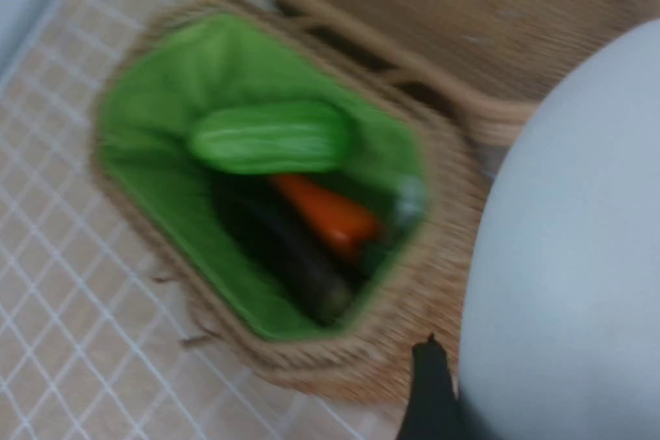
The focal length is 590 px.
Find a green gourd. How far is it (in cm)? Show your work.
Position in the image: (279, 137)
Edges: (270, 103), (272, 173)
Size in pixels = sqrt((272 - 270)^2 + (173 - 103)^2) = 70 px
Actual size ≈ 4.8 cm
Distance from the camera = focal length * actual size / size in pixels = 590 * 4.8 / 70 = 40.5 cm
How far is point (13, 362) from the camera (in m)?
0.563
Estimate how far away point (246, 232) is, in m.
0.430
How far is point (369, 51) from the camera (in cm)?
38.2
